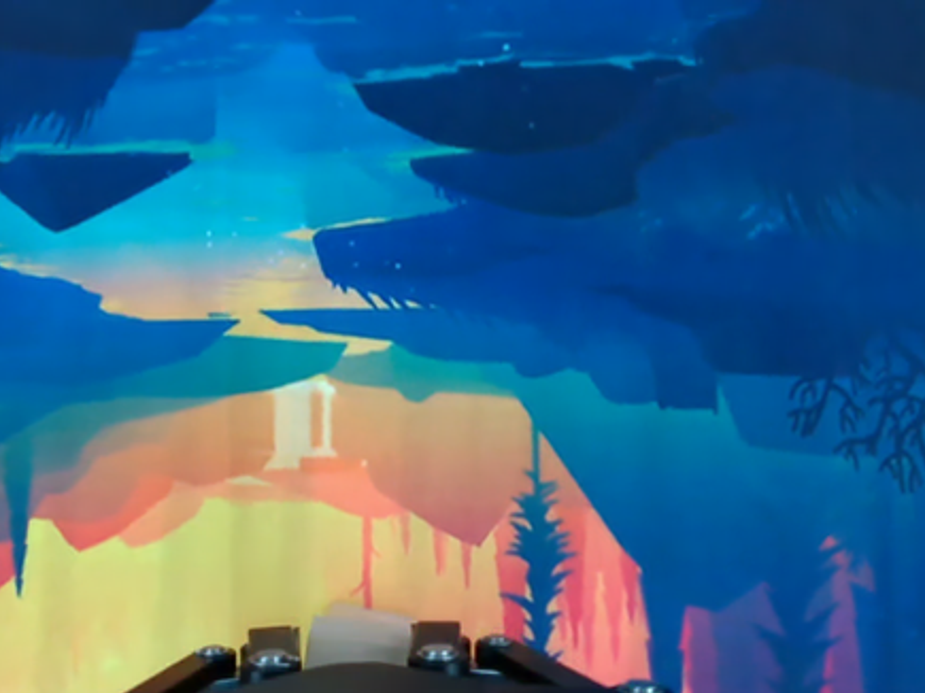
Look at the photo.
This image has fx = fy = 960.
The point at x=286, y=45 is 0mm above the work surface.
